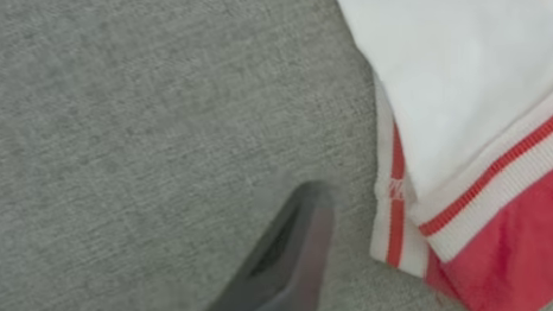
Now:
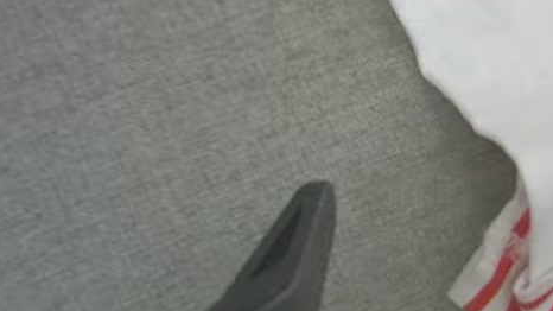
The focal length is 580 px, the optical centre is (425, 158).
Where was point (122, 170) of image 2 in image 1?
out of view
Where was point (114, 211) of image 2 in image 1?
out of view
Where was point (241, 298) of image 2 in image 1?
on the gripper
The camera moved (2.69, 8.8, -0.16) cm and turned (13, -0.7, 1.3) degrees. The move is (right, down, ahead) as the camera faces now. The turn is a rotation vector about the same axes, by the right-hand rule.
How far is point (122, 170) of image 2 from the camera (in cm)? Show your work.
Same point in image 1: out of view, so can't triangulate
Depth by eye ≈ 14.6 cm
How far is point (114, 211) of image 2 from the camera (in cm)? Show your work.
Same point in image 1: out of view, so can't triangulate
Depth by eye ≈ 14.5 cm
